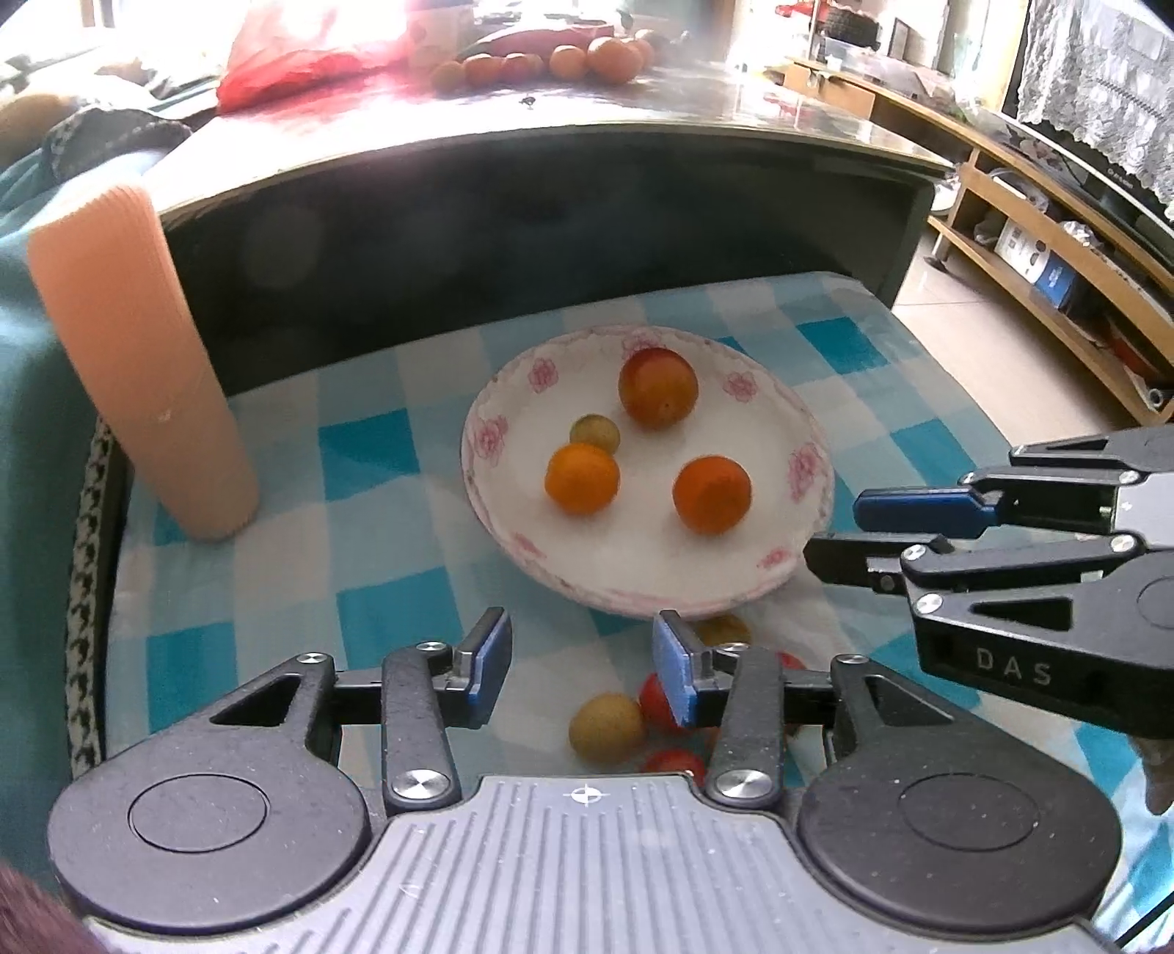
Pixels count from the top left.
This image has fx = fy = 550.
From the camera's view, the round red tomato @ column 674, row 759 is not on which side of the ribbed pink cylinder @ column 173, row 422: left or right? left
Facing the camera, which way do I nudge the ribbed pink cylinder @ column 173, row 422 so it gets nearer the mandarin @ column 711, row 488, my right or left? left
